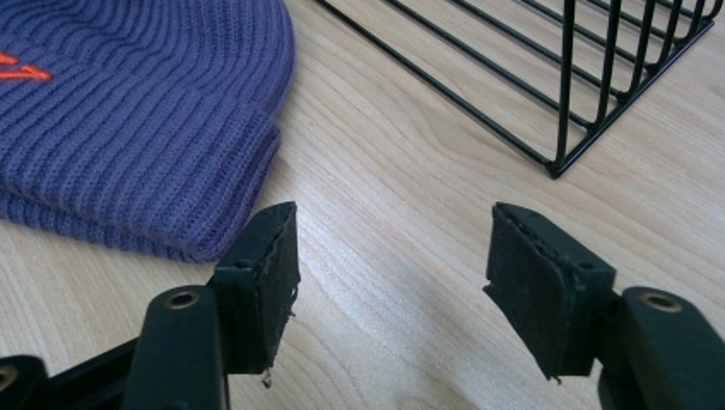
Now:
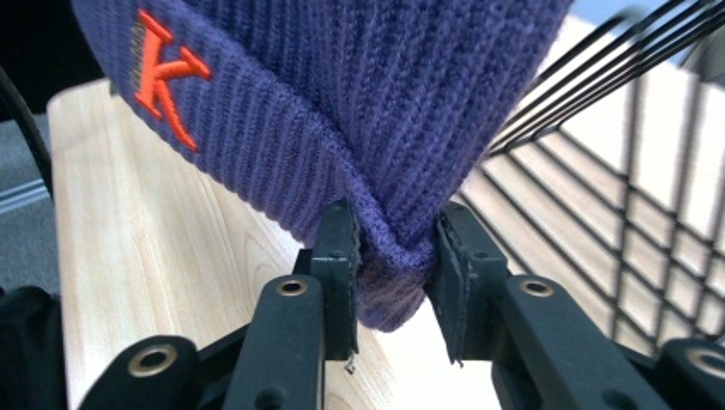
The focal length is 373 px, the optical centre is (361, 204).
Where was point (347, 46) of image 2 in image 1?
moved
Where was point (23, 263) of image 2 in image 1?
out of view
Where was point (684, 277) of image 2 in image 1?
[623, 23]
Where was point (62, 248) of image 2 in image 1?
out of view
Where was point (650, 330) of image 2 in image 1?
[597, 76]
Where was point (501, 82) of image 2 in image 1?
moved
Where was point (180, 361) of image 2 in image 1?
on the gripper
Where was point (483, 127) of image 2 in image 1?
moved
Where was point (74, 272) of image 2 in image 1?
out of view
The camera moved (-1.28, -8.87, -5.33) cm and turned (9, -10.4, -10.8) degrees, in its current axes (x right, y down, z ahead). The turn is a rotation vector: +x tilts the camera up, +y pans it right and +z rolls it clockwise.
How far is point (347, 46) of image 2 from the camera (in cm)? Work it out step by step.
In image 1: it moved, so can't triangulate
Estimated depth ≈ 7.7 cm
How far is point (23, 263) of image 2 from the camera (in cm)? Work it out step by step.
In image 1: out of view, so can't triangulate
Estimated depth ≈ 109.1 cm
